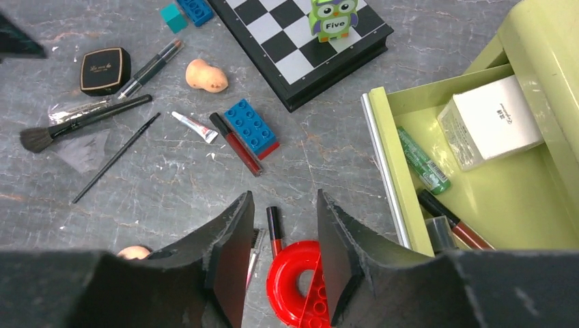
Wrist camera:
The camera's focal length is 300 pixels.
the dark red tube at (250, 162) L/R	left
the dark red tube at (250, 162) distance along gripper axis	0.152 meters
